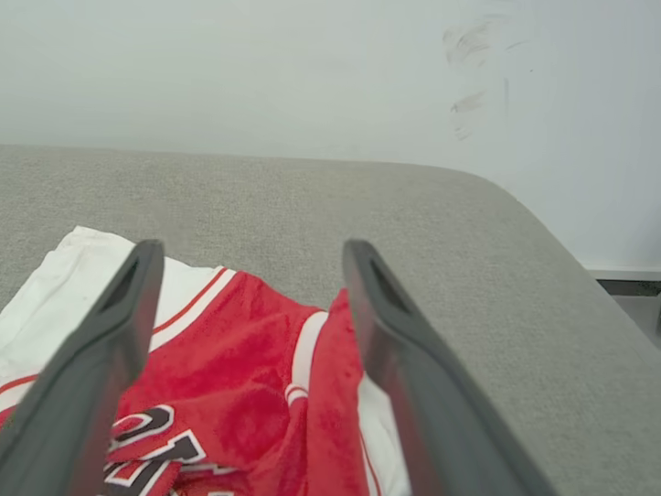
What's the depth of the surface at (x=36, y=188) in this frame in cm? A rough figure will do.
36 centimeters.
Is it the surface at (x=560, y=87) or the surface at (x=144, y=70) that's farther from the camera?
The surface at (x=560, y=87).
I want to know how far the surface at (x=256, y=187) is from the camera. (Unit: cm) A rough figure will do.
43 centimeters.
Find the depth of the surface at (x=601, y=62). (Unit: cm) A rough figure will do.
69 centimeters.
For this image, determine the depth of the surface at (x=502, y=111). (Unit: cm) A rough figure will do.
71 centimeters.
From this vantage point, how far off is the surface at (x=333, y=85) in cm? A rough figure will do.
64 centimeters.
